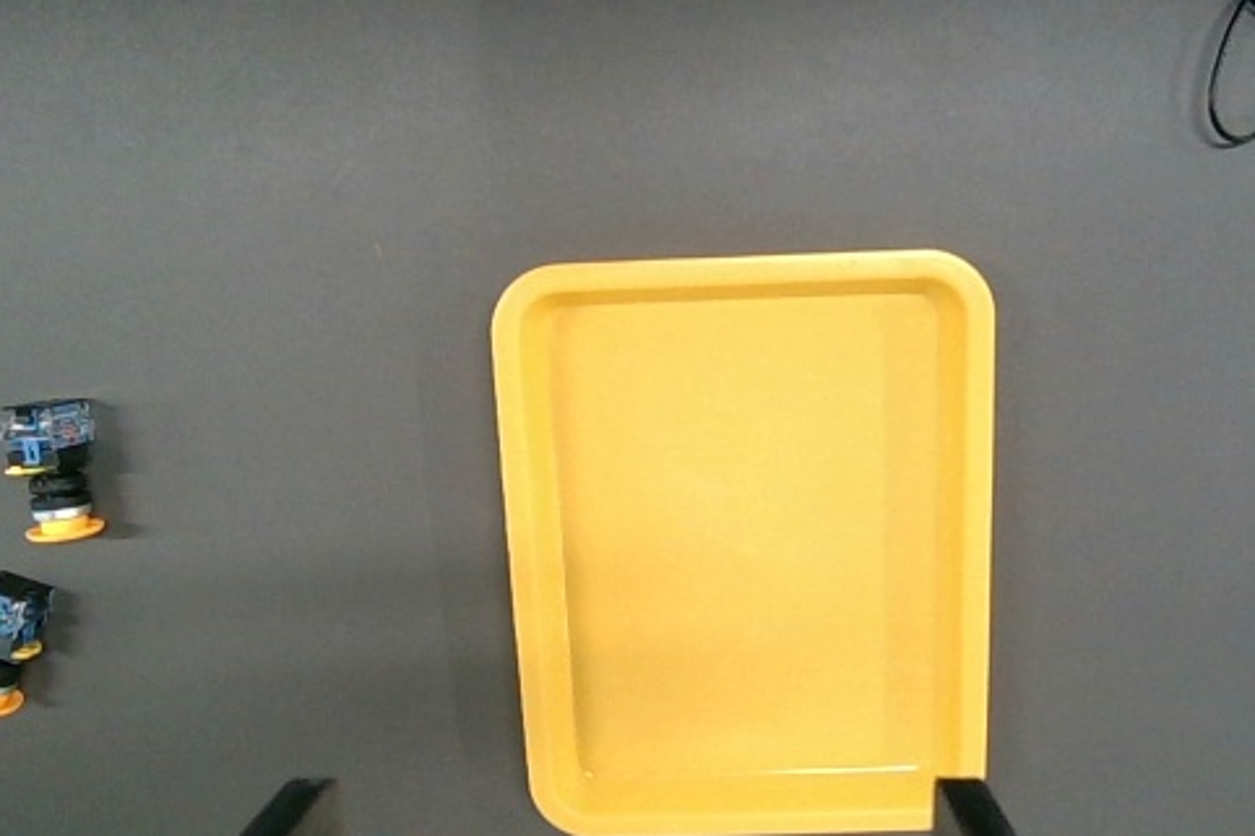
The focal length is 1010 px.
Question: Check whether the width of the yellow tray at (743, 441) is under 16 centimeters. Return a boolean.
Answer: false

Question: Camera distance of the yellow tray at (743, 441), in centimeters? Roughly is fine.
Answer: 57 centimeters

